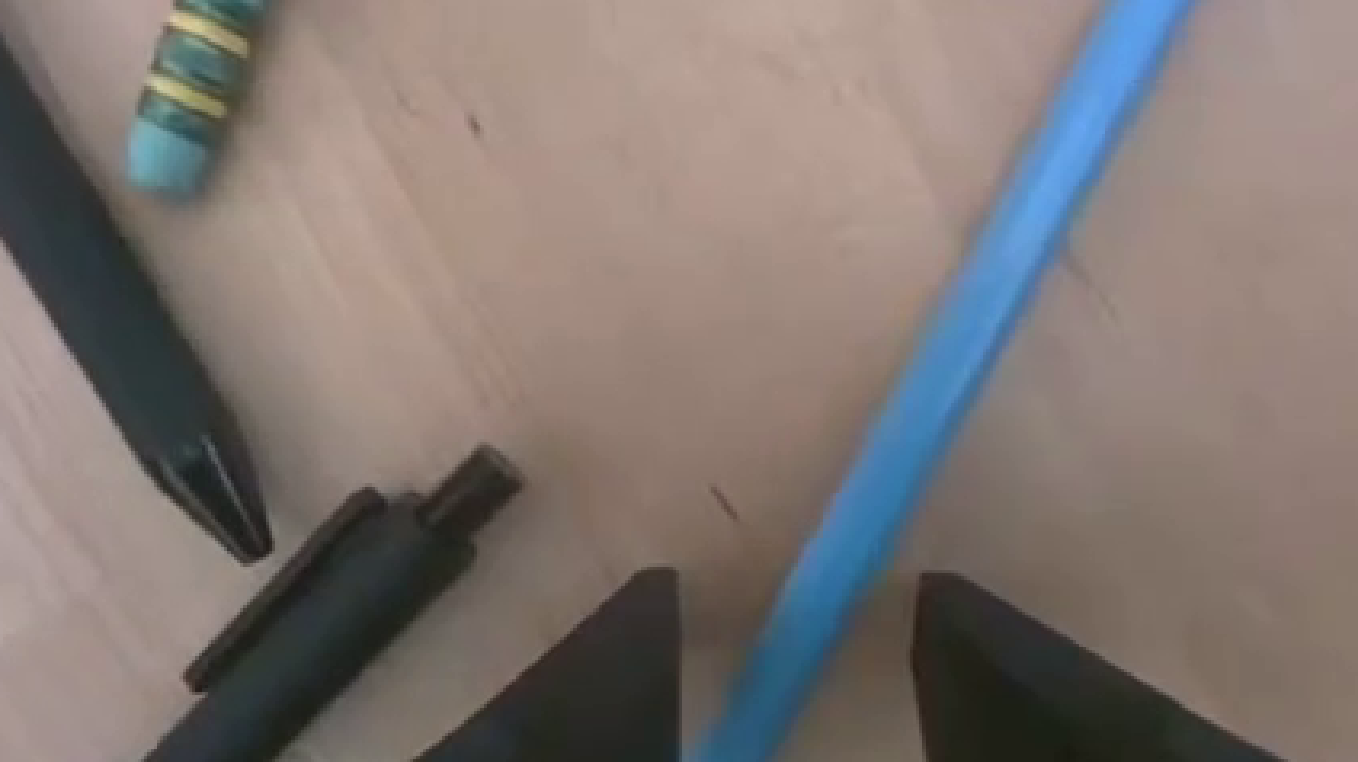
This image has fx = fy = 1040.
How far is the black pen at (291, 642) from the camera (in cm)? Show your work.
Real size ≈ 1.2 cm
Opposite edges: (253, 604), (341, 692)
Size in the image = √((341 - 253)² + (692 - 604)²) = 124 px
Distance = focal length · real size / size in the image = 1040 · 1.2 / 124 = 10.1 cm
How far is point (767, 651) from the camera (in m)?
0.10
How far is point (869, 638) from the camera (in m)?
0.10
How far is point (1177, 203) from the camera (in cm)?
9.3
